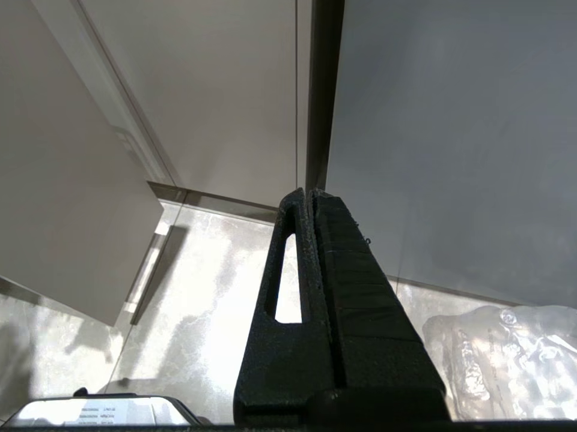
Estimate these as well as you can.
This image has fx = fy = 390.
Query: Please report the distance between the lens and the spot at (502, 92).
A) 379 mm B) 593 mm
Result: A
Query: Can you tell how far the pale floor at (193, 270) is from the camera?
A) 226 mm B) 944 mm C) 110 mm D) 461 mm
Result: B
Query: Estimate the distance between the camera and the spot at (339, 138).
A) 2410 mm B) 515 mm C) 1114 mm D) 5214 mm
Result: B
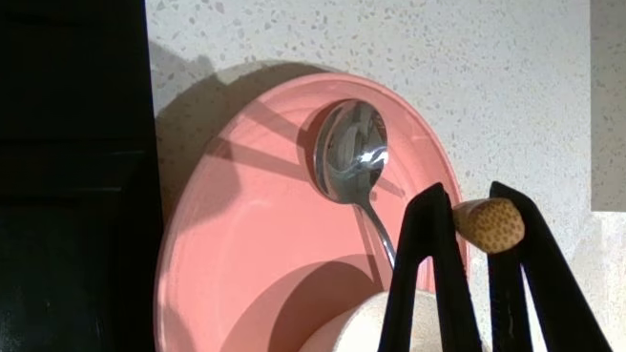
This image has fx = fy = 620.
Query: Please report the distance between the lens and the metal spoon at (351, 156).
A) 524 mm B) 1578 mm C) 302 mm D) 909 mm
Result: C
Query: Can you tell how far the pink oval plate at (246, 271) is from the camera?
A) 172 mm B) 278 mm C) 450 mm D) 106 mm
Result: B
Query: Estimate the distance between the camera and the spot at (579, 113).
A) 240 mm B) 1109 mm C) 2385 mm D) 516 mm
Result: D
